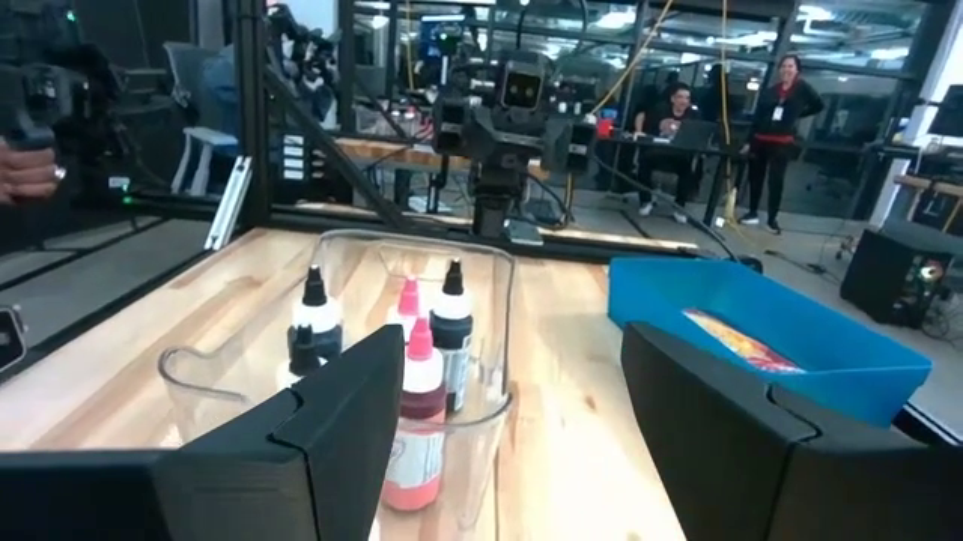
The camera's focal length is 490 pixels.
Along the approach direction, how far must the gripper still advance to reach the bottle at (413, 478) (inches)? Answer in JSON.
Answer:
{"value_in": 4.8}
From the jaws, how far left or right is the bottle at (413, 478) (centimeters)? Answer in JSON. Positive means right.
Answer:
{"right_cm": -4.9}
